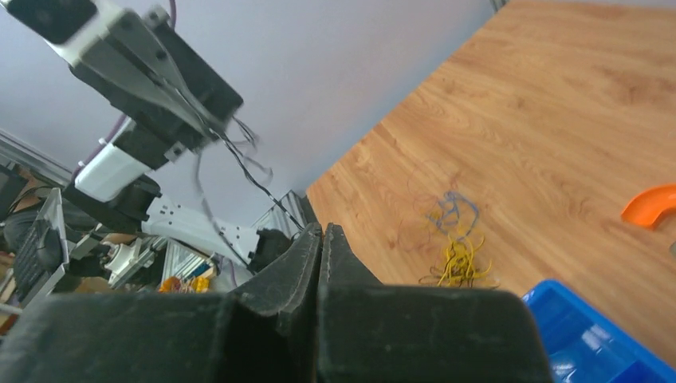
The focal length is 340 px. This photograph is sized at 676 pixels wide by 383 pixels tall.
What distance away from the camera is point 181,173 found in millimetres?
851

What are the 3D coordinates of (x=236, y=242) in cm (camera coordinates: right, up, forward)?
(-17.8, -9.7, 62.0)

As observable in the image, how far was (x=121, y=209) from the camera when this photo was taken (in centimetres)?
54.4

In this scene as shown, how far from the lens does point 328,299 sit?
33mm

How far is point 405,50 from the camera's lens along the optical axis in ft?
2.804

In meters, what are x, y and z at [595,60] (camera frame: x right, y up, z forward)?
(0.444, 0.220, 0.576)

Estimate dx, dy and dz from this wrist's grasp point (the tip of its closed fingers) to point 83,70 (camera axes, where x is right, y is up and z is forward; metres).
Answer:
(-0.171, 0.102, 0.090)

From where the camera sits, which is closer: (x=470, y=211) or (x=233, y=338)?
(x=233, y=338)

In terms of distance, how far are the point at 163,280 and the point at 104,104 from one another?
67.4 centimetres

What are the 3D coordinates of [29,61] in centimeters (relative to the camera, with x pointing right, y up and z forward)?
(-58.3, 24.6, 64.9)

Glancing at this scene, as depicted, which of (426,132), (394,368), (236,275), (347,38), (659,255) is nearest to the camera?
(394,368)

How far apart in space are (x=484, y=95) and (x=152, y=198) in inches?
26.08

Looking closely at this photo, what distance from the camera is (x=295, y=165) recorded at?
0.936 metres

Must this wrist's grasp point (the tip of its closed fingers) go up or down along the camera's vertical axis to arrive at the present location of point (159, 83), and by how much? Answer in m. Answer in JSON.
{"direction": "up", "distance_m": 0.089}

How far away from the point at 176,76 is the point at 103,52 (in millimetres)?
54

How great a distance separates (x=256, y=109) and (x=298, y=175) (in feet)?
0.719

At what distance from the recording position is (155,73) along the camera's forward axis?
8.95 inches

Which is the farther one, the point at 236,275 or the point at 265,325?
the point at 236,275

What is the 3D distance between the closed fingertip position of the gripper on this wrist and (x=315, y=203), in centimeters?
72.2

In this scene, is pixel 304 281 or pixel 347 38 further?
pixel 347 38

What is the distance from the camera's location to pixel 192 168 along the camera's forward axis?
0.854 metres

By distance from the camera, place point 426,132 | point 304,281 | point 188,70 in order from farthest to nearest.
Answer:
point 426,132, point 188,70, point 304,281

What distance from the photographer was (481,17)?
86.8cm

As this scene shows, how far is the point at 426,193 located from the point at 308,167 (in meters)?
0.397

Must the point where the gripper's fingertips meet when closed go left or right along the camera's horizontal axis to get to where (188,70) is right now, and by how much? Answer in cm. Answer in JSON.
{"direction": "left", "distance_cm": 10.6}

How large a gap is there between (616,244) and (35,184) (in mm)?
1060

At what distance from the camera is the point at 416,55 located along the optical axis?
869 mm
